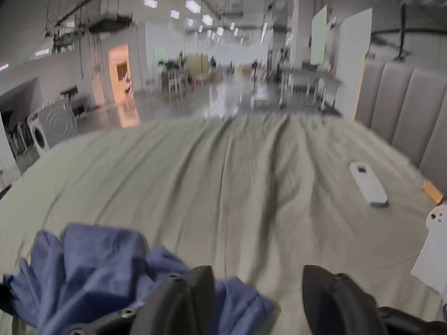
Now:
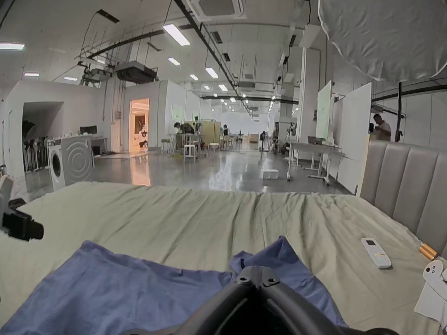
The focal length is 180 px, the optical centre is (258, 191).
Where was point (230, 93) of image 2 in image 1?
[216, 26]
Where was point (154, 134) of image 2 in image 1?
[137, 78]
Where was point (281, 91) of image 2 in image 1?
[273, 19]
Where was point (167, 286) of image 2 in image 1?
[105, 231]
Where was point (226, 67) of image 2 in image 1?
[208, 0]
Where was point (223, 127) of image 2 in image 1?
[211, 60]
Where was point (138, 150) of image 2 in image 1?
[123, 97]
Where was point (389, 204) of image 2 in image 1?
[387, 130]
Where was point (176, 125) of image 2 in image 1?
[159, 64]
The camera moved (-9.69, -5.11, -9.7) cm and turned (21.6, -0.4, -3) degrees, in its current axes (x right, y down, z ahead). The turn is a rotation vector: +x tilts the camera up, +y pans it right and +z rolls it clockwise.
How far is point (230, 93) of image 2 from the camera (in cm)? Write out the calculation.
In image 1: (216, 26)
Lens distortion: too large to triangulate
Depth by eye ≈ 686.4 cm
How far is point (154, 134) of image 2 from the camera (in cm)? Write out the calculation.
In image 1: (137, 78)
Lens distortion: too large to triangulate
Depth by eye ≈ 603.1 cm
